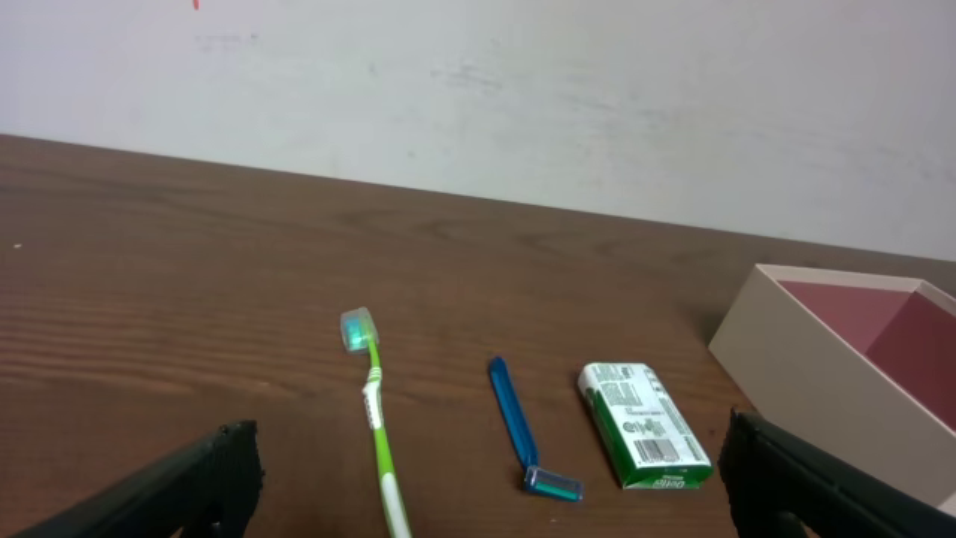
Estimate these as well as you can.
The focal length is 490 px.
true length of the green packet: 8.6 centimeters
the green packet camera depth: 30.3 centimeters
